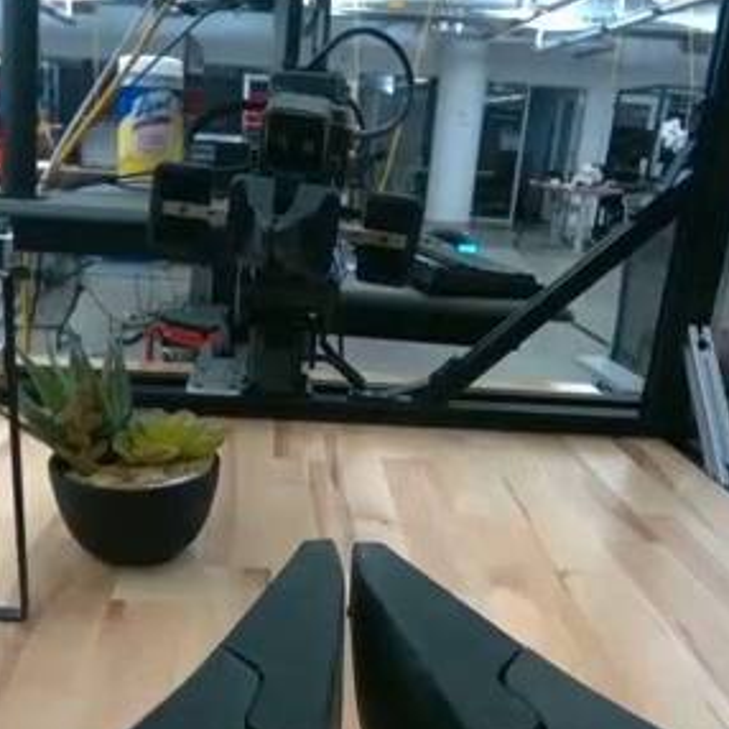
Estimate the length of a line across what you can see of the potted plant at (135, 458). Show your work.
Actual span ≈ 12.9 cm
Edge pixels: (100, 369), (175, 556)
Span in the image = √((175 − 100)² + (556 − 369)²) = 201 px
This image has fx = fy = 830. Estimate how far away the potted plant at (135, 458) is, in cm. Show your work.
Depth = focal length × actual span ÷ span in the image = 830 × 12.9 ÷ 201 = 53.3 cm
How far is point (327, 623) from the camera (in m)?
0.081
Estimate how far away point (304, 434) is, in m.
0.751
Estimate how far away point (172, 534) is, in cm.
52.3
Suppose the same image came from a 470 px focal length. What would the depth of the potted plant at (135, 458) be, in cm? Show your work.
Depth = focal length × actual span ÷ span in the image = 470 × 12.9 ÷ 201 = 30.2 cm
